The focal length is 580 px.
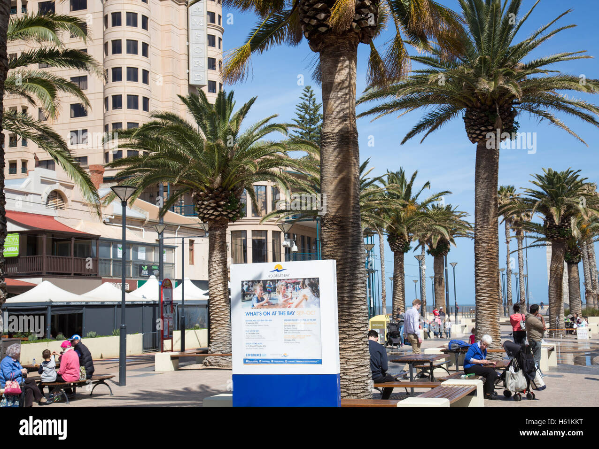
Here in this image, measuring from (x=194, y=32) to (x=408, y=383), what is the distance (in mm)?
60548

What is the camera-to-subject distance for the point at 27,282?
30.9 metres

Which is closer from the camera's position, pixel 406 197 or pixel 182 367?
pixel 182 367

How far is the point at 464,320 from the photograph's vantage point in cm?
5124

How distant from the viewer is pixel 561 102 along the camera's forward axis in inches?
650

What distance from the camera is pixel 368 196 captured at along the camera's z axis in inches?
1182

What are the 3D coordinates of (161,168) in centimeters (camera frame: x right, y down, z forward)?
(-464, -189, 1965)

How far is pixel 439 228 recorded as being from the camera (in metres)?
34.5

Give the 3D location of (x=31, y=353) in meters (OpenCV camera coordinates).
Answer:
(-9.85, 4.76, 21.48)

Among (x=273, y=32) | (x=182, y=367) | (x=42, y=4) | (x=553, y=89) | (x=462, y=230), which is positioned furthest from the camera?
(x=42, y=4)

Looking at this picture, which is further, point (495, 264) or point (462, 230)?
point (462, 230)

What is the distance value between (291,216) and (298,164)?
84.6 ft

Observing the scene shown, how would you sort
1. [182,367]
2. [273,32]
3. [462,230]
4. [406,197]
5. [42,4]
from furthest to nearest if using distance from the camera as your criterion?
[42,4] > [462,230] > [406,197] > [182,367] > [273,32]

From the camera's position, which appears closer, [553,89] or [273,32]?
[273,32]

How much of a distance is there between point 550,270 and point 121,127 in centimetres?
3992

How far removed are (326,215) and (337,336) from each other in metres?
2.76

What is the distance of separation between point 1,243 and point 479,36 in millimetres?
13701

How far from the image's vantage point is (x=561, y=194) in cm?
3194

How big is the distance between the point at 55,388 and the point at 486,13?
14.6m

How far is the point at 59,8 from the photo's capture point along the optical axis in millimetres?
60258

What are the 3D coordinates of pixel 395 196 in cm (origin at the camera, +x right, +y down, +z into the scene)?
(578, -172, 3517)

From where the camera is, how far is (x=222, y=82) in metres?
11.7

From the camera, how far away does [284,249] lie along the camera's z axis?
46.0 meters
